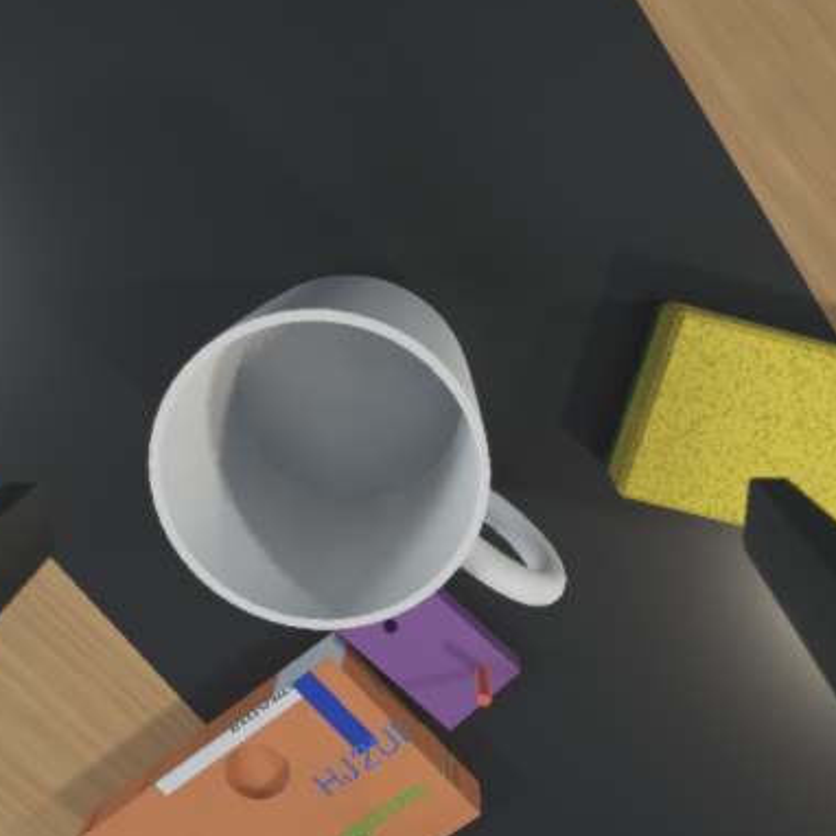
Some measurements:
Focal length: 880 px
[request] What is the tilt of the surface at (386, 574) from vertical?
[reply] Around 1°.
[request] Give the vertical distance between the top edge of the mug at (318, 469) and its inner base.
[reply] Around 7.9 cm.
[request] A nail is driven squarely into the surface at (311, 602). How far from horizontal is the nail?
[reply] Around 1°.
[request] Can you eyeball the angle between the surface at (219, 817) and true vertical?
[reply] Around 90°.
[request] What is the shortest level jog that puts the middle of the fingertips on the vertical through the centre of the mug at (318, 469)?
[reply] Around 3.8 cm.
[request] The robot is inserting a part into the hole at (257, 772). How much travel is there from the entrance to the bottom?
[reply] Around 0.5 cm.
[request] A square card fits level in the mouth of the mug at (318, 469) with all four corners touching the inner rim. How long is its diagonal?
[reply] Around 8.2 cm.
